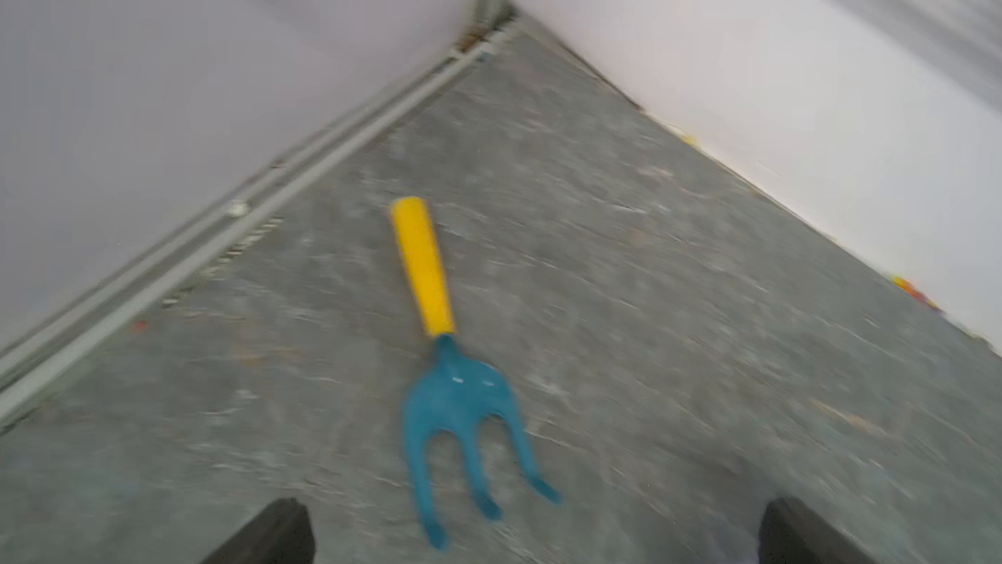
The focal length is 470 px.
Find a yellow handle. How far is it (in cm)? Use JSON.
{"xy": [412, 220], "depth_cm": 33.7}
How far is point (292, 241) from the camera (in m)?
0.325
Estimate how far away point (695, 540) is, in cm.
29.8
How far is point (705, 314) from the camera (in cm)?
39.7
